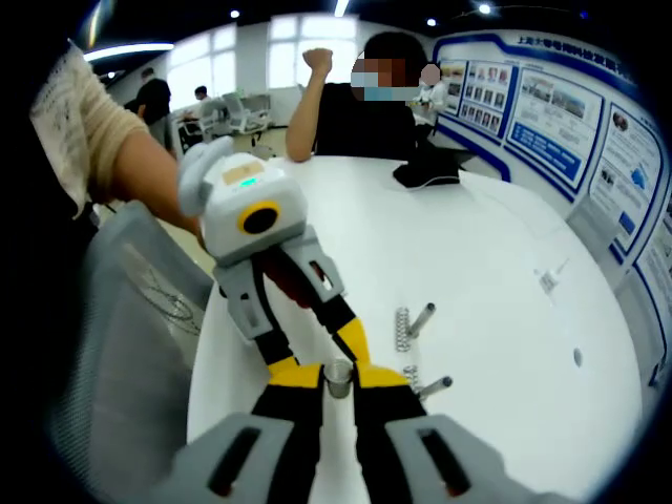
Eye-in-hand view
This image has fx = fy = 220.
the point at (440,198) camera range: 48 centimetres.
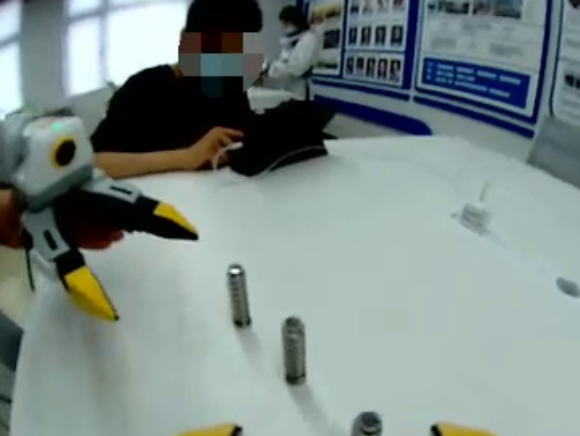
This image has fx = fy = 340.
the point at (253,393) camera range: 22 centimetres.
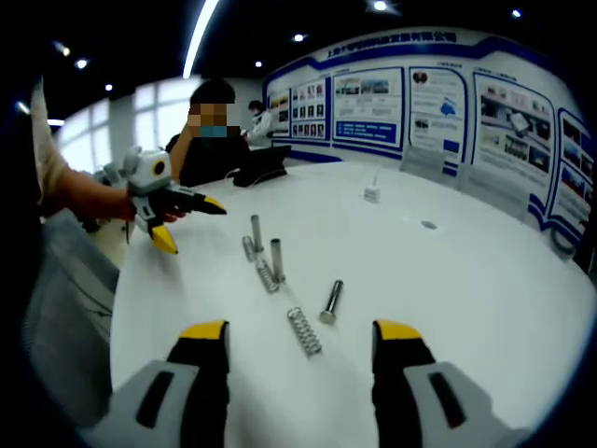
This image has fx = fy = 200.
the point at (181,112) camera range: 307 centimetres.
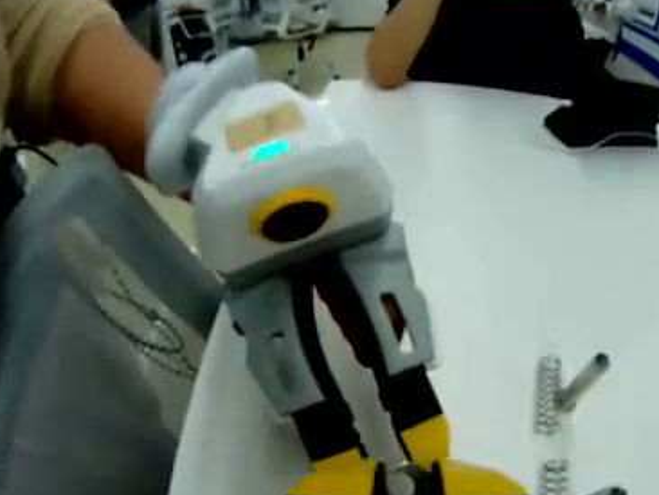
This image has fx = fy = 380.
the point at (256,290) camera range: 16 centimetres.
